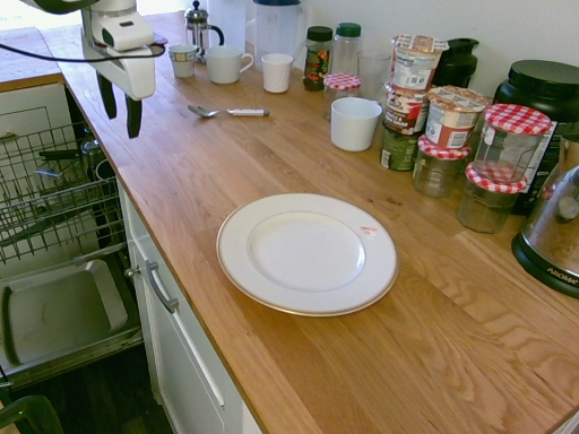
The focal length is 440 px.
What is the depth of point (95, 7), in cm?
64.4
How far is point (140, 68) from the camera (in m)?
0.664
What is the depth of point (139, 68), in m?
0.663
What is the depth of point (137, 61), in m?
0.658
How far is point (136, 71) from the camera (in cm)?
66.1
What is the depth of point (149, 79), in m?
0.681
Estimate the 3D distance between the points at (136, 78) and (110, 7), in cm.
10.9
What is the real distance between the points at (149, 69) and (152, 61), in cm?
1.2
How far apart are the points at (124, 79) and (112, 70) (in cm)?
4.4
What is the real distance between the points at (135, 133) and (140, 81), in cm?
12.9
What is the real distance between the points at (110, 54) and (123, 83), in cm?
5.6
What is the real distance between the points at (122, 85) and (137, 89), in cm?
4.3
